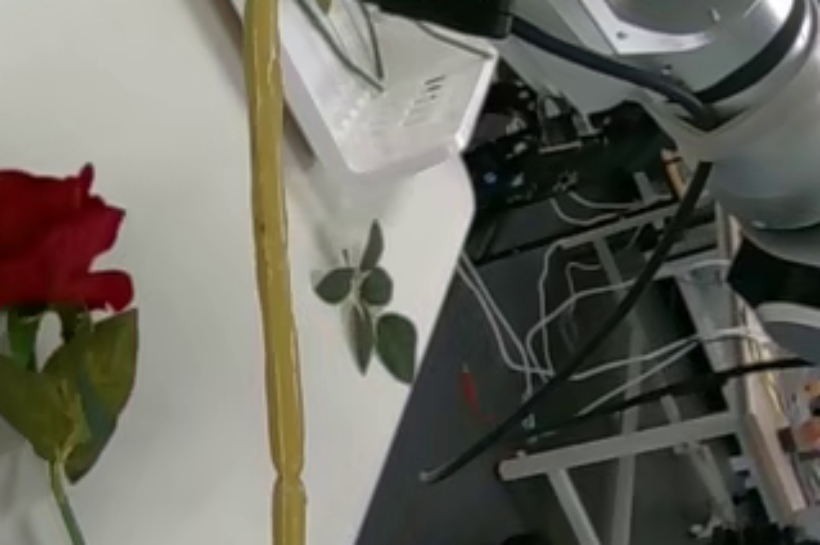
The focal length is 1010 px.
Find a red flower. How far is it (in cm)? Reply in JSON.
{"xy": [8, 235], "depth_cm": 42.4}
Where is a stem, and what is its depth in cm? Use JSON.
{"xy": [57, 474], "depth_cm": 44.1}
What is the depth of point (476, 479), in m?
2.73
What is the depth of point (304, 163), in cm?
78.6
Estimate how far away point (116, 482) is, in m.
0.50
